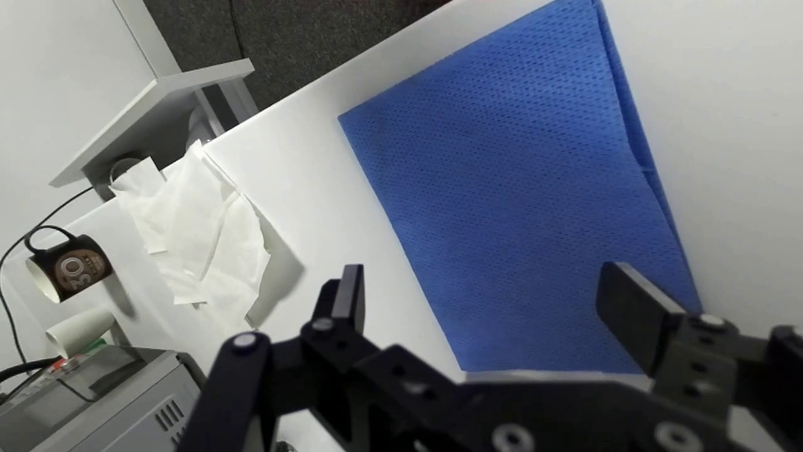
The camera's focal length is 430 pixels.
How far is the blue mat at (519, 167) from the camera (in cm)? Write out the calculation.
True size ≈ 24.7 cm
Edge pixels: (461, 49), (622, 373)
Apparent size = √((622 - 461)² + (373 - 49)²) = 362 px
Distance from the camera = focal length · true size / apparent size = 430 · 24.7 / 362 = 29.3 cm
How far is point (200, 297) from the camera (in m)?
0.61
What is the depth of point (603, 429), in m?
0.07
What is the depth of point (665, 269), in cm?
25.8
